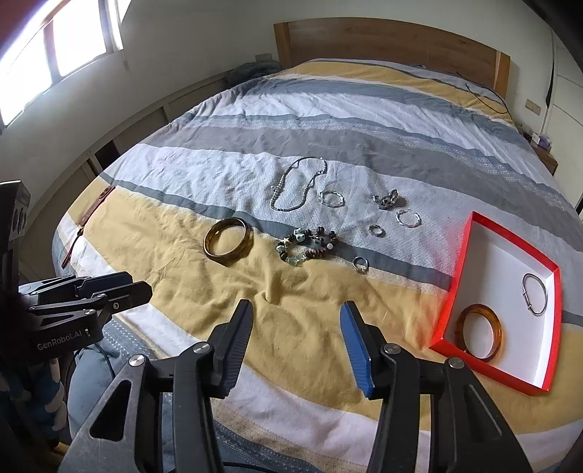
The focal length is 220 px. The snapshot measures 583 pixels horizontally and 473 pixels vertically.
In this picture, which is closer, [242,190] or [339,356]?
[339,356]

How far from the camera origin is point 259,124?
60.4 cm

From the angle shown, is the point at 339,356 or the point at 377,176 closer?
the point at 339,356

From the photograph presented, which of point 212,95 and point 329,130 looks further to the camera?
point 212,95

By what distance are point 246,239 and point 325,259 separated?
111 mm

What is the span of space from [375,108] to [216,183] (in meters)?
0.586

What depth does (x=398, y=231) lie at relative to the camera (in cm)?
29.9

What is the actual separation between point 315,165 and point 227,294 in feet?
0.943

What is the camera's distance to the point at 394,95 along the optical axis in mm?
760

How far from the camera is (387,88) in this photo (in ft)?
2.746

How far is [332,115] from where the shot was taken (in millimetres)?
590

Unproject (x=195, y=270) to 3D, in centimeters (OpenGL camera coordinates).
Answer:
(-13.9, -3.0, -28.5)

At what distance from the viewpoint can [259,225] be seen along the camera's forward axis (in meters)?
0.327

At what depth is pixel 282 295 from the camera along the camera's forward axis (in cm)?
25.2

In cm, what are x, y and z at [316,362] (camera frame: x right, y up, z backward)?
(1.9, -11.4, -20.2)

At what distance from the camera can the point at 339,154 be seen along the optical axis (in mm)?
427

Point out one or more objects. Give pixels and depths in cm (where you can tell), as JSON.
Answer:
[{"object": "thin silver bangle", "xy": [536, 295]}, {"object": "bed cover", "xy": [292, 120], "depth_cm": 59.3}, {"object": "amber bangle", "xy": [481, 337]}]

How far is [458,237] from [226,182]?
416 mm
